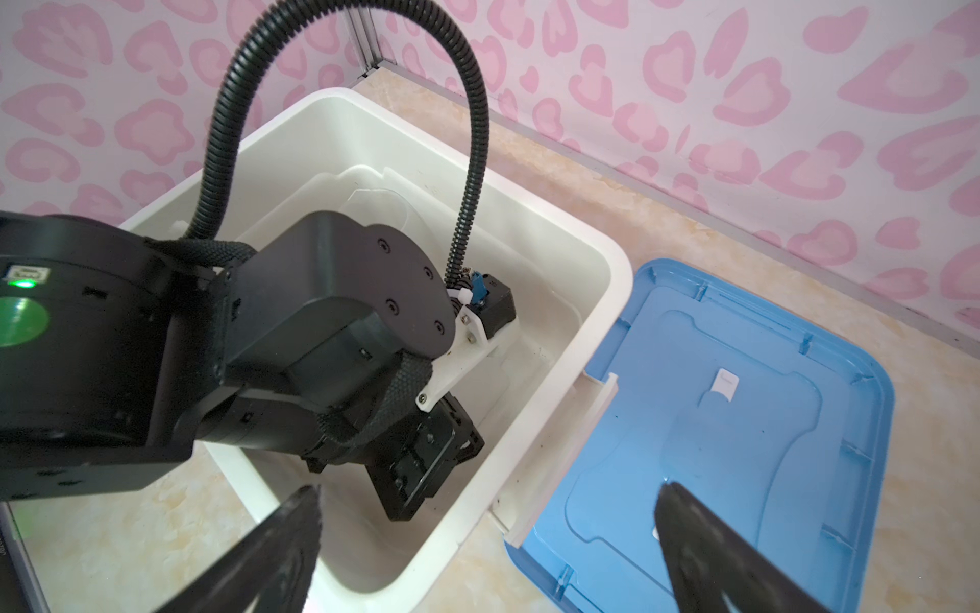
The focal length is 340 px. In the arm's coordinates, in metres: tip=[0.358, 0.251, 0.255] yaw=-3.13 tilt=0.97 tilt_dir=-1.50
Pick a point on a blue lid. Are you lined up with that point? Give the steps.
Blue lid: at (743, 425)
Spot straight below the gripper: (498, 505)
Error right in the picture ≈ 0.223 m
Error up in the picture ≈ 0.061 m
Picture right, in the arm's axes = (cos(yaw), sin(yaw)) = (cos(-3.13), sin(-3.13)) = (-1.000, -0.012)
Picture up, in the arm's axes = (-sin(yaw), cos(yaw)) = (0.012, -1.000)
Move = error right × picture right + error up × picture up = 0.223 × (-1.000, -0.012) + 0.061 × (0.012, -1.000) = (-0.222, -0.064) m
Goal = tip + move = (0.358, 0.251) + (-0.222, -0.064) = (0.136, 0.187) m
Distance to move = √((-0.222)² + (-0.064)²) = 0.231 m
Lined up (within 0.02 m)? 0.231 ≥ 0.02, so no
